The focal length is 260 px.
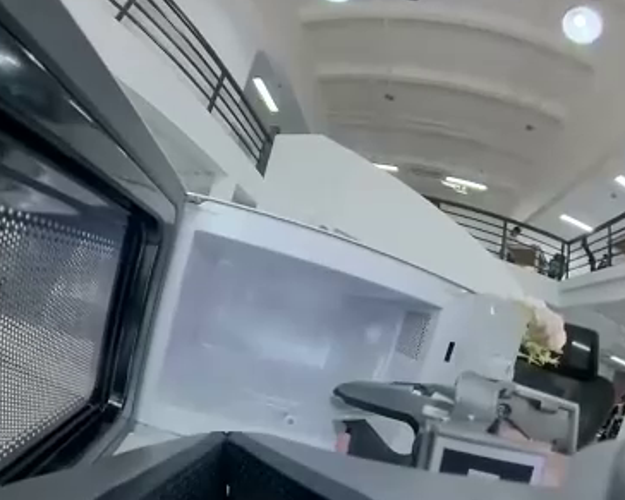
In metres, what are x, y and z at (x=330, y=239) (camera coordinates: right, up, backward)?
(0.017, 0.010, -0.259)

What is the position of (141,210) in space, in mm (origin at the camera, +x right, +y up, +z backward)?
(-100, 29, -137)

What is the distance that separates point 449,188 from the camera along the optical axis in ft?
16.497

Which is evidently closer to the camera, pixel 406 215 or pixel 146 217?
pixel 146 217

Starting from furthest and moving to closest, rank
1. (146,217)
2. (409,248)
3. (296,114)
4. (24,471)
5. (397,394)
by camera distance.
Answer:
(296,114) > (409,248) > (397,394) > (146,217) > (24,471)

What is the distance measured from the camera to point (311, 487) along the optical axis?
0.179 ft

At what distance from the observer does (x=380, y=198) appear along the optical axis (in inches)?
141.25

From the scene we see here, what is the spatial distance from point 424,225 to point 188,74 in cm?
331.3

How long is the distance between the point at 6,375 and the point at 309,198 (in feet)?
12.014

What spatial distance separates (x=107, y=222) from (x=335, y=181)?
12.084 feet

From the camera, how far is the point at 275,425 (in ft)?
0.774

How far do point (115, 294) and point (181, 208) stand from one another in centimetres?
9.1

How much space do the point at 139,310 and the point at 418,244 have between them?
360.6 cm

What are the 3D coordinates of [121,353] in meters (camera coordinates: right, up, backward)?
(-0.141, -0.074, -0.147)

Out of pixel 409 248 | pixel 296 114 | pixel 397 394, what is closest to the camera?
pixel 397 394

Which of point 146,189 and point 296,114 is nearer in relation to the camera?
point 146,189

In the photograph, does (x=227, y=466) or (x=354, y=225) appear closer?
(x=227, y=466)

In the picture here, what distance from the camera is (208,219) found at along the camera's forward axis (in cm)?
22.8

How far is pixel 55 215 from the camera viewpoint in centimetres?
7.5

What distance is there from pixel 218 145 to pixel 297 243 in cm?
331.5

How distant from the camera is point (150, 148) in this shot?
121 millimetres

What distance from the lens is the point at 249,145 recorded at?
4.006m

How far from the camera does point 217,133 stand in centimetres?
301.4
